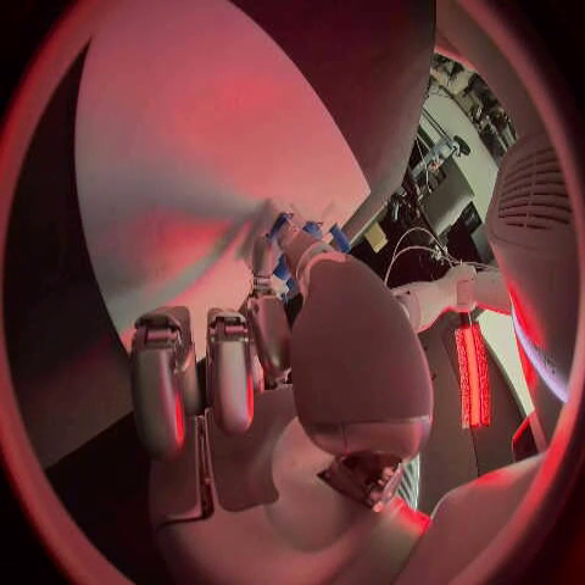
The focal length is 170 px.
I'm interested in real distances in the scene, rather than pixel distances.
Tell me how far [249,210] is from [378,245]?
225.7cm

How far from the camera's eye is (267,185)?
102 millimetres

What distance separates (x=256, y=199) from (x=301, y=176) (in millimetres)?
42

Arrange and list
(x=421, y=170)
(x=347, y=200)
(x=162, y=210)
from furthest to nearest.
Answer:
(x=421, y=170)
(x=347, y=200)
(x=162, y=210)

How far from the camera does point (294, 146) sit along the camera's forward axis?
0.296 feet

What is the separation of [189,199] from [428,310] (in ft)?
1.63

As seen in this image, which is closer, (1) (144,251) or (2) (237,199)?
(1) (144,251)

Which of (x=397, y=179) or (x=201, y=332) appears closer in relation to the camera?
(x=201, y=332)

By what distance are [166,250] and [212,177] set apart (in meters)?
0.04

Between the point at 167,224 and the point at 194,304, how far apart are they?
3.47 inches

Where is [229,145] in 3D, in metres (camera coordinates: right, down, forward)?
(-0.028, -0.055, 0.063)

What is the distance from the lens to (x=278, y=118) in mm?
68

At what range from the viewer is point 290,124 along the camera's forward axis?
0.07 m

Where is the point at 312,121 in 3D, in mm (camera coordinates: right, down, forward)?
(15, -86, 81)

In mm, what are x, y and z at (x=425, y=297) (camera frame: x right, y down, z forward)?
(358, 13, 341)

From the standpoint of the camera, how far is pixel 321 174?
13.5 centimetres

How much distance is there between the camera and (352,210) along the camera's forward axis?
11.76 inches

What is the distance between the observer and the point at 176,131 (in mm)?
42

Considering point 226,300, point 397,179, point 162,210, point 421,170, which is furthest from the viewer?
point 421,170

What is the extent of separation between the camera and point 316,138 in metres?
0.10

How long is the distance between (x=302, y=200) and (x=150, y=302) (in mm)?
147

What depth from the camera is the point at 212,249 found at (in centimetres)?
11.0

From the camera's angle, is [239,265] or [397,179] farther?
[397,179]
